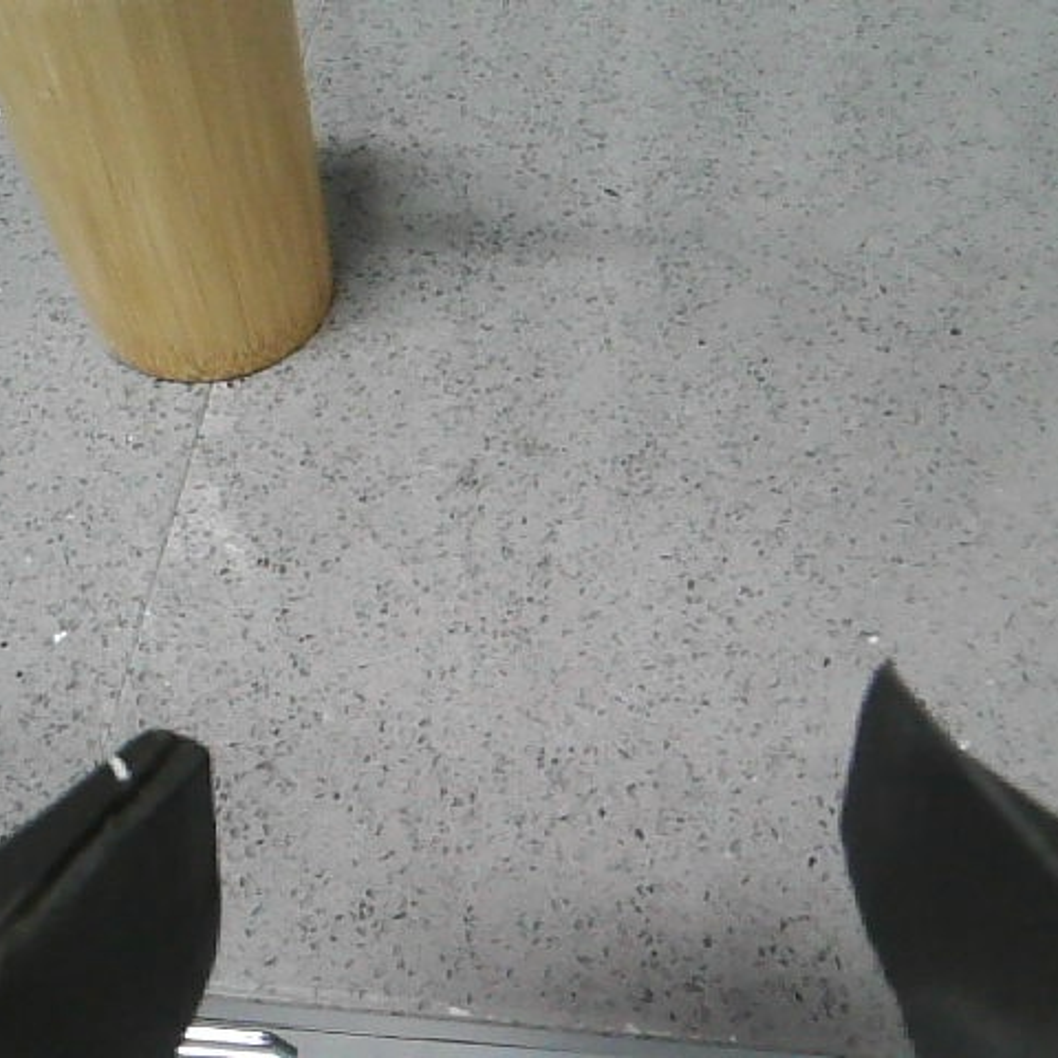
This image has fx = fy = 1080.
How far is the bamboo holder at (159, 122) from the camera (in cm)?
28.7
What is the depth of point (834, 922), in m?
0.258
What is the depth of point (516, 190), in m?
0.394
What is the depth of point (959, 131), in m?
0.414
